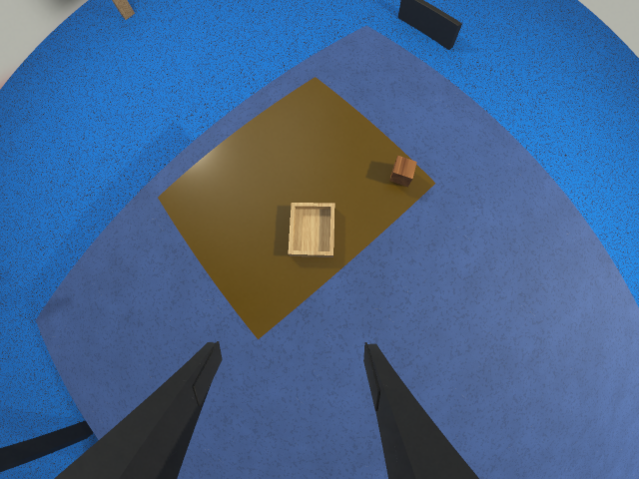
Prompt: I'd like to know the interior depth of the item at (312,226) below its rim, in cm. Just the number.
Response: 1.3

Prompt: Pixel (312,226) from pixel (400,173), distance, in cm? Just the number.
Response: 14.6

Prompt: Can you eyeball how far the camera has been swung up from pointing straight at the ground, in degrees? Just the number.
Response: 13

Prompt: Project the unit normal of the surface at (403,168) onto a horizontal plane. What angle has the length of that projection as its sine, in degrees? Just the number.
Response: 0

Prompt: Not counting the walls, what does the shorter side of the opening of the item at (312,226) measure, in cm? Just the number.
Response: 5.0

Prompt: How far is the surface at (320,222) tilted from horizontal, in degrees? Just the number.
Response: 0

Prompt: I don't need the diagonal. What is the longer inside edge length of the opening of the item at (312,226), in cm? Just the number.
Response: 6.3

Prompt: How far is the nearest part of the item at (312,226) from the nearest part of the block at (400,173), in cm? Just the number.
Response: 9.3

